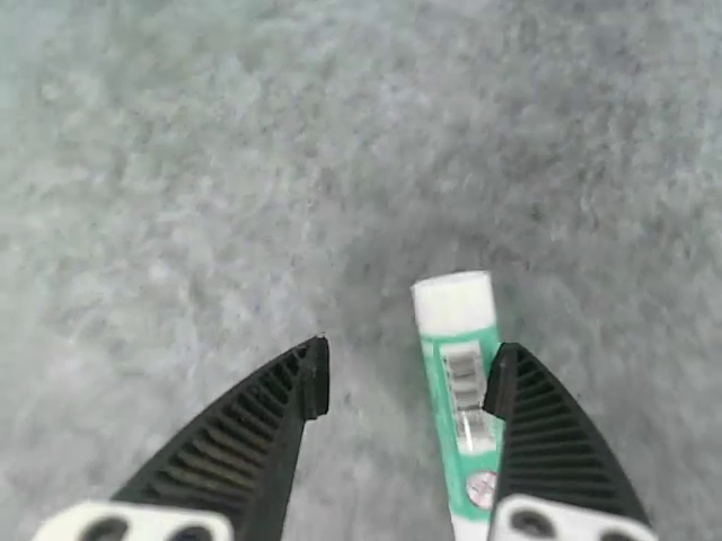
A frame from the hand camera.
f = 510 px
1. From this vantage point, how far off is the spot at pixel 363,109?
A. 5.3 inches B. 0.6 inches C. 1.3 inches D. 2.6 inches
A.
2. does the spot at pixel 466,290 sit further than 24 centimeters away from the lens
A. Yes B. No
B.
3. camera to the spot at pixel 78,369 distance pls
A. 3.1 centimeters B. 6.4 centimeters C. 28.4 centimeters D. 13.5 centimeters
D.
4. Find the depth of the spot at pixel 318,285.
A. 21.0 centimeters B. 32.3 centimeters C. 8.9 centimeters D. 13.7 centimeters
D.
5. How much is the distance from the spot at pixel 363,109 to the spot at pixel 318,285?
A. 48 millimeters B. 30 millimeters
A.
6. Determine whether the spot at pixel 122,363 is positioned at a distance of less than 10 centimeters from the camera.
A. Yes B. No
B.
